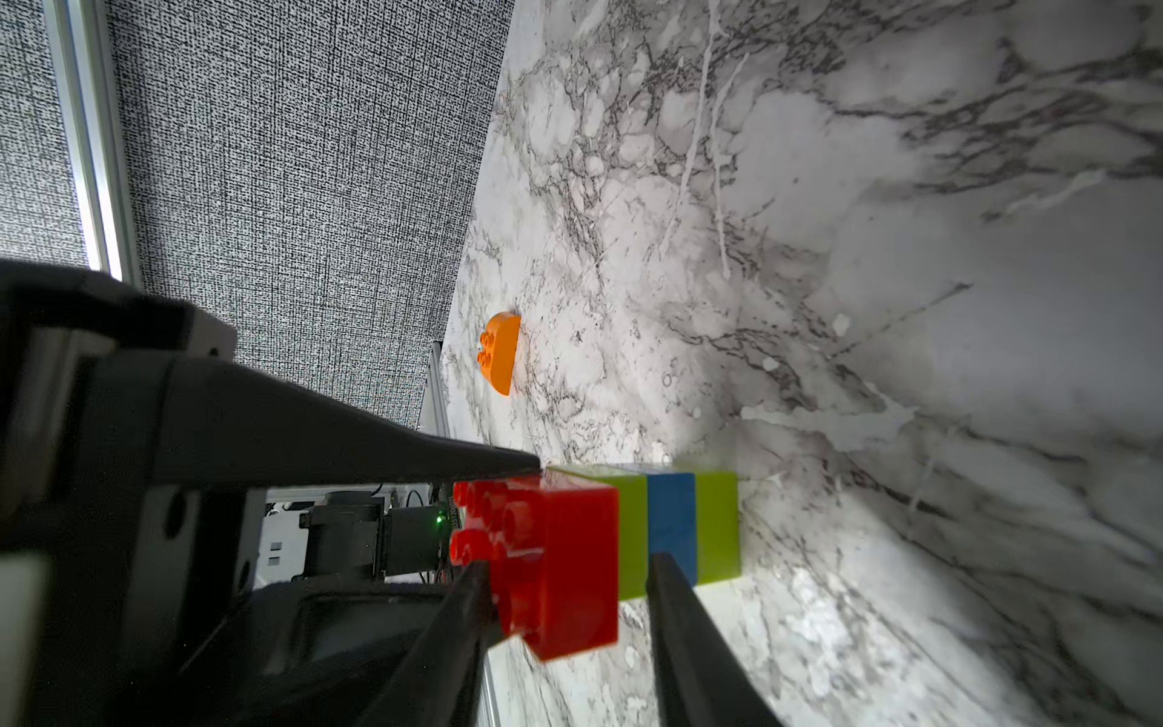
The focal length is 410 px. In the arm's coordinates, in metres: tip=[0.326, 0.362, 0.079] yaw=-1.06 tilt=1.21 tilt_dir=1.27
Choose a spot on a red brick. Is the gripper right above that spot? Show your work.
Red brick: at (567, 553)
Going straight down, the gripper lands at: (569, 584)
Offset right in the picture: about 0.007 m
Offset up in the picture: about 0.008 m
Picture right, in the arm's axes = (cos(yaw), sin(yaw)) = (cos(-1.06), sin(-1.06)) = (0.489, -0.872)
Picture up, in the arm's axes = (-sin(yaw), cos(yaw)) = (0.872, 0.489)
Move = offset right * picture right + offset up * picture up = 0.007 * (0.489, -0.872) + 0.008 * (0.872, 0.489) = (0.010, -0.002) m
Goal = tip + move = (0.326, 0.362) + (0.010, -0.002) = (0.336, 0.360) m
Distance to move = sqrt(0.010^2 + (-0.002)^2) = 0.010 m
Lined up (within 0.02 m)? 0.010 < 0.02, so yes
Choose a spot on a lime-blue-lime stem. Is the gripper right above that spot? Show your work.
Lime-blue-lime stem: at (672, 522)
Going straight down, the gripper lands at: (569, 584)
Offset right in the picture: about -0.006 m, ignoring height (the point only appears right of the landing spot because of the viewpoint)
Offset up in the picture: about 0.011 m
Picture right, in the arm's axes = (cos(yaw), sin(yaw)) = (cos(-1.06), sin(-1.06)) = (0.489, -0.872)
Picture up, in the arm's axes = (-sin(yaw), cos(yaw)) = (0.872, 0.489)
Move = offset right * picture right + offset up * picture up = -0.006 * (0.489, -0.872) + 0.011 * (0.872, 0.489) = (0.007, 0.011) m
Goal = tip + move = (0.326, 0.362) + (0.007, 0.011) = (0.333, 0.373) m
Distance to move = sqrt(0.007^2 + 0.011^2) = 0.013 m
Lined up (within 0.02 m)? 0.013 < 0.02, so yes
